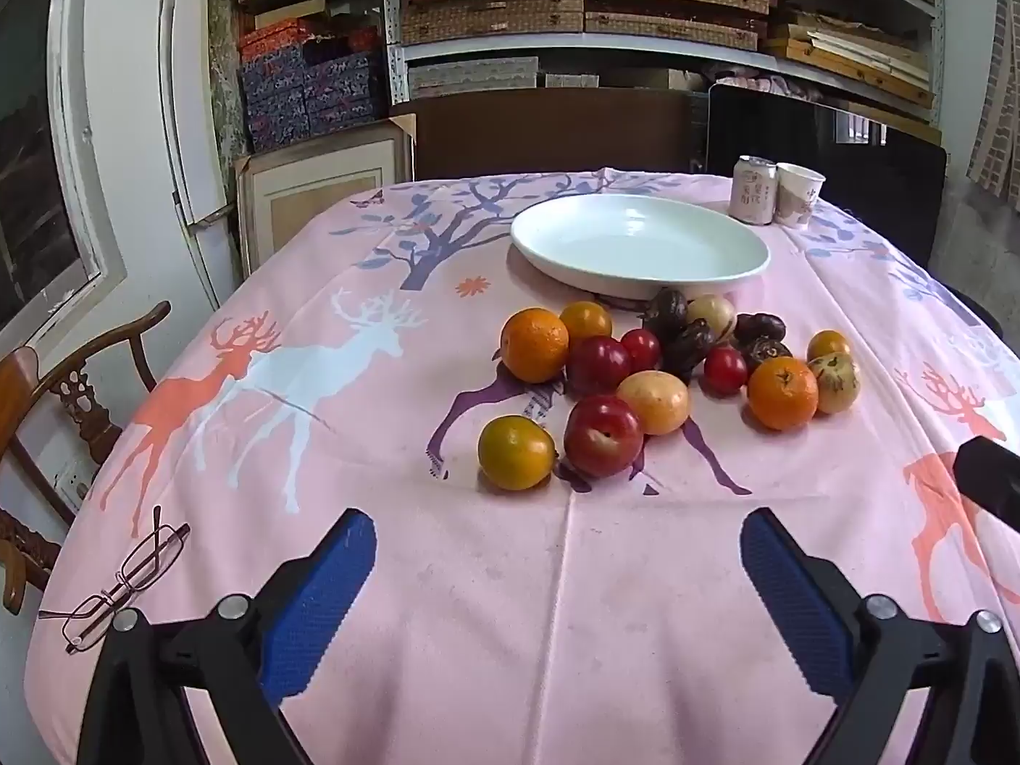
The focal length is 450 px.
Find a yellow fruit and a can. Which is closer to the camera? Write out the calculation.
Yellow fruit: pixel (517, 450), depth ≈ 20.7 cm
Can: pixel (754, 175), depth ≈ 50.5 cm
Compare the depths: 20.7 < 50.5
Answer: yellow fruit
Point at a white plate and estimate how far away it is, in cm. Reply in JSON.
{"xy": [605, 244], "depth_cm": 45.3}
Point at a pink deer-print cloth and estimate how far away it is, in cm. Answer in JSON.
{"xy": [569, 653], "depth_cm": 15.7}
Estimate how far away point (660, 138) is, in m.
1.154
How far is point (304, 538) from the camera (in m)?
0.189
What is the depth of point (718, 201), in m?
0.612
